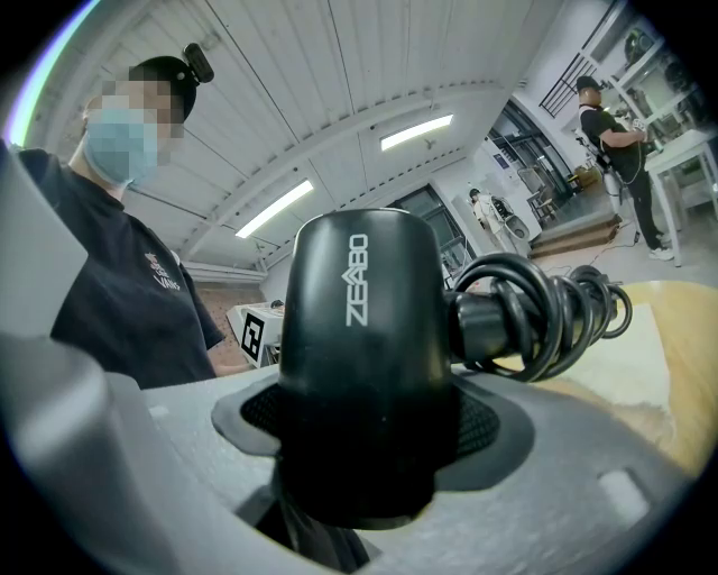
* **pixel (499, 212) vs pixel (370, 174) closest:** pixel (499, 212)
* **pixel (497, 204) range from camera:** 2.28 m
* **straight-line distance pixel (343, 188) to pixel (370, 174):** 0.58 m
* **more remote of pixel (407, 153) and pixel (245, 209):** pixel (407, 153)
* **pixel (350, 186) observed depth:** 3.03 m
